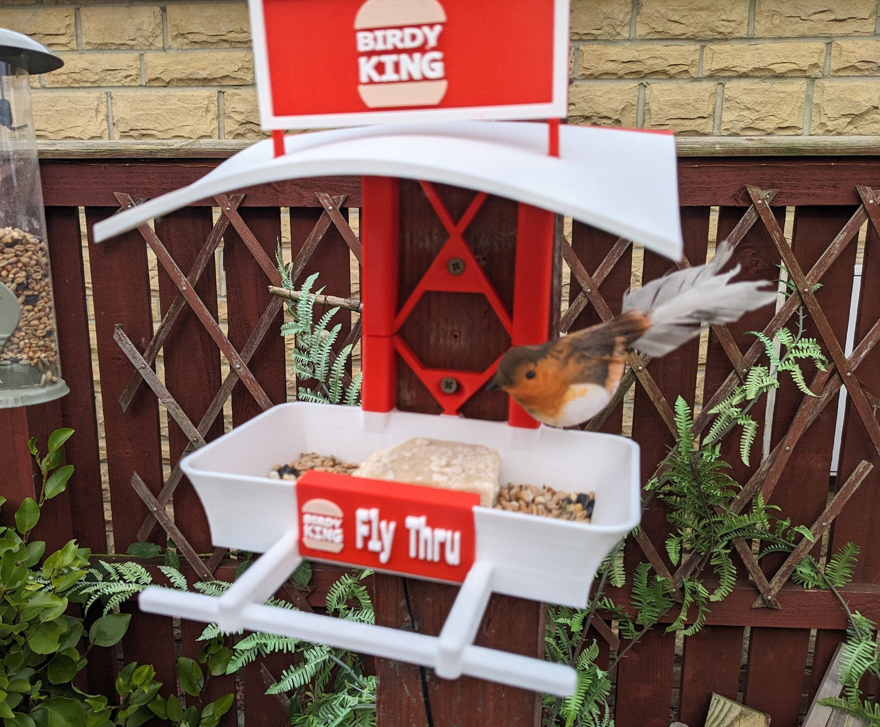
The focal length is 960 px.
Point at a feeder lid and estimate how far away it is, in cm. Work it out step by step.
Pixel: (472, 161)
Endpoints: (98, 223), (675, 174)
Apparent span = √((675 − 98)² + (223 − 174)²) = 579 px
Actual span ≈ 22.9 cm
Depth = focal length × actual span / apparent span = 960 × 22.9 / 579 = 38.0 cm
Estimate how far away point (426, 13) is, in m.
0.392
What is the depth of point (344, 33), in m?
0.402
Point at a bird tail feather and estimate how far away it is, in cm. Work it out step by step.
Pixel: (692, 302)
Endpoints: (631, 344), (767, 280)
Apparent span = √((767 − 631)² + (344 − 280)²) = 150 px
Actual span ≈ 6.7 cm
Depth = focal length × actual span / apparent span = 960 × 6.7 / 150 = 42.9 cm
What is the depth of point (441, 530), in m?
0.406
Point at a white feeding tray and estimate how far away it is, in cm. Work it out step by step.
Pixel: (496, 533)
Endpoints: (211, 525), (622, 536)
Apparent span = √((622 − 211)² + (536 − 525)²) = 411 px
Actual span ≈ 18.1 cm
Depth = focal length × actual span / apparent span = 960 × 18.1 / 411 = 42.3 cm
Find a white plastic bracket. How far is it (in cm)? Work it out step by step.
Pixel: (367, 636)
Endpoints: (145, 590), (571, 668)
Apparent span = √((571 − 145)² + (668 − 590)²) = 433 px
Actual span ≈ 17.4 cm
Depth = focal length × actual span / apparent span = 960 × 17.4 / 433 = 38.6 cm
